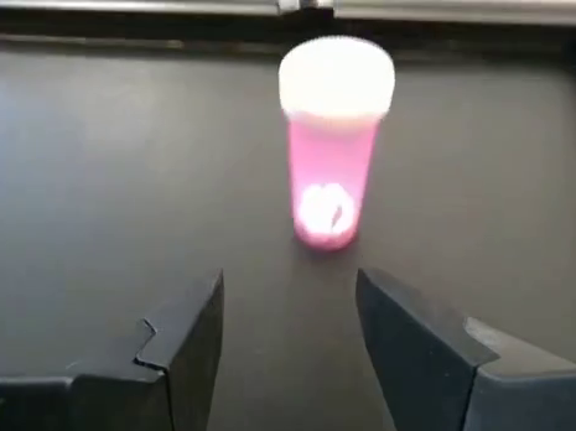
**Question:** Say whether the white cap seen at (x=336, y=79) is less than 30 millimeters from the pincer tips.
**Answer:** No.

